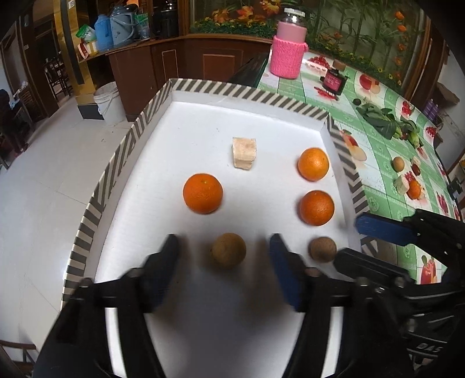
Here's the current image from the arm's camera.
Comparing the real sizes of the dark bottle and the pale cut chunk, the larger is the dark bottle.
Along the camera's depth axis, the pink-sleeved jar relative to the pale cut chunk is farther.
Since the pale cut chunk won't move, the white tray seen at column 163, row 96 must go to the right in the image to meet it.
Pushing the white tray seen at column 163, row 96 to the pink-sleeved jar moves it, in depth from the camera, farther
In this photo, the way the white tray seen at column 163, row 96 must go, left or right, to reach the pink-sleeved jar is right.
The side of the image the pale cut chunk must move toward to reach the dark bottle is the right.
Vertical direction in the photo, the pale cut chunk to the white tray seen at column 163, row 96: up.
